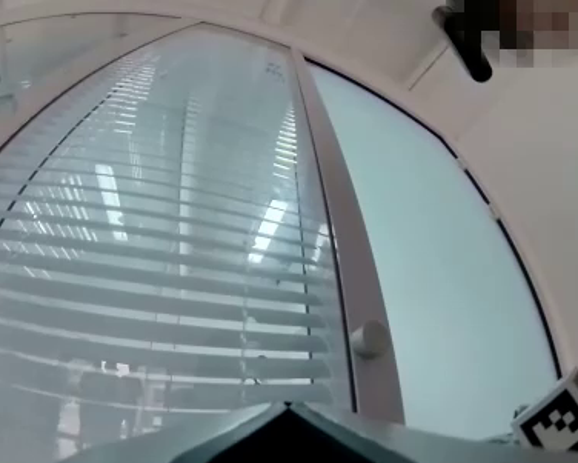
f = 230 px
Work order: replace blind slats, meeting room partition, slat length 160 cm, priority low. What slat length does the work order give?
The work order gives a slat length of 160 cm.
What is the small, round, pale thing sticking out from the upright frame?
It looks like a knob.
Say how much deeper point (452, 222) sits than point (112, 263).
0.398 m
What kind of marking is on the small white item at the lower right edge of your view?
It has a black-and-white pattern of squares, like a printed visual marker.
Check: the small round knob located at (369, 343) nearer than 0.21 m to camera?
yes
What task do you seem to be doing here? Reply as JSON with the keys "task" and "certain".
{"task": "possibly approaching or operating a door or panel, though no contact is visible", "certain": false}
